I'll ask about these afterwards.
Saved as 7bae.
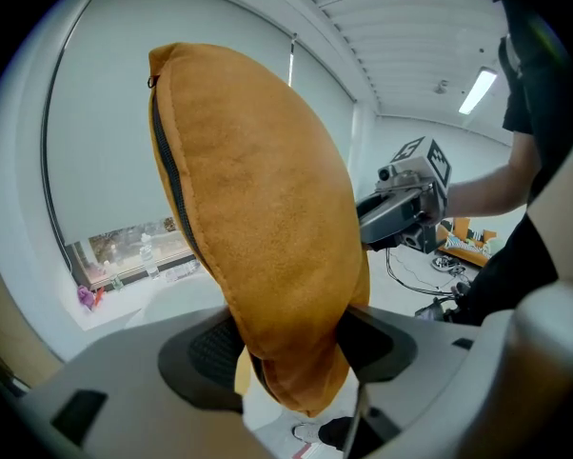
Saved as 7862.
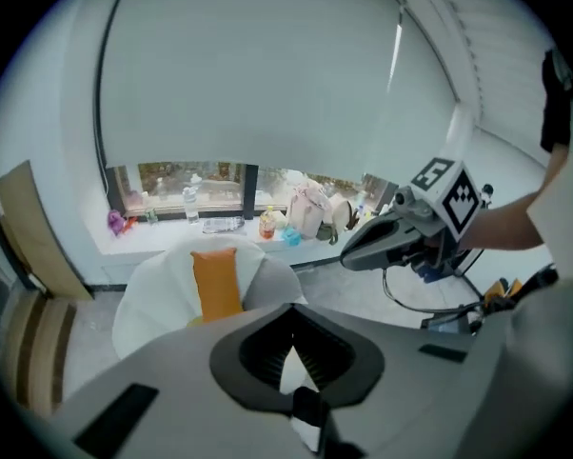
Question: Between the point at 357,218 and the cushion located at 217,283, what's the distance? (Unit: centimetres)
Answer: 109.8

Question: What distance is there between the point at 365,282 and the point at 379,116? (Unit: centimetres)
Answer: 146.1

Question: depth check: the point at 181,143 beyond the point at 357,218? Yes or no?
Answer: No.

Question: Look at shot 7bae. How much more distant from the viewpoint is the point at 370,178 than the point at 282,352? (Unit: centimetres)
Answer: 245.4

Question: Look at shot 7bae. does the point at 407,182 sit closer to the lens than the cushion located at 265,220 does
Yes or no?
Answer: No.

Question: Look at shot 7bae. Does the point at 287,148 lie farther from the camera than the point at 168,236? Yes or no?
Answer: No.

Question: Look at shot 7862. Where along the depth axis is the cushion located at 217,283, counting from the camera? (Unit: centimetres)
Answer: 54.2

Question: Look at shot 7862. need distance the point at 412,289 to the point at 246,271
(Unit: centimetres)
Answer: 182.2

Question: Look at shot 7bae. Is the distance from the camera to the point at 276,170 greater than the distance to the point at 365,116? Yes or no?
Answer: No.

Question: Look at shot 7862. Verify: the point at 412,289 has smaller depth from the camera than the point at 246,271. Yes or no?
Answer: No.

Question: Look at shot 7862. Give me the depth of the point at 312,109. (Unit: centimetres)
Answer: 68.1

